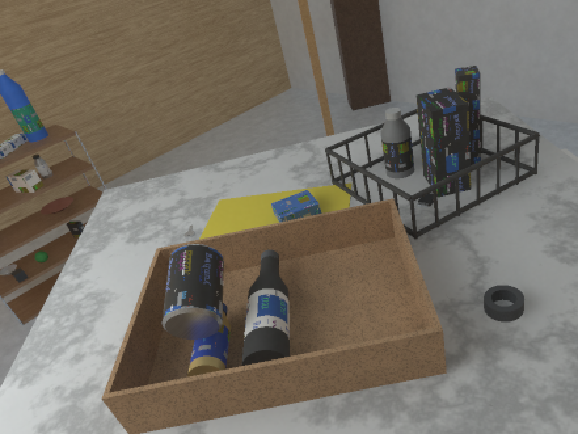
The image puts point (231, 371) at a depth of 55 centimetres.
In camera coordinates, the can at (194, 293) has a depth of 61 centimetres.
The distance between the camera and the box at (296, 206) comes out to 92 centimetres.
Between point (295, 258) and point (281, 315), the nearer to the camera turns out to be point (281, 315).
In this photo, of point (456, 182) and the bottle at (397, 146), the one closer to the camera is point (456, 182).
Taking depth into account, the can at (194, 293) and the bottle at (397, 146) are 52 centimetres apart.
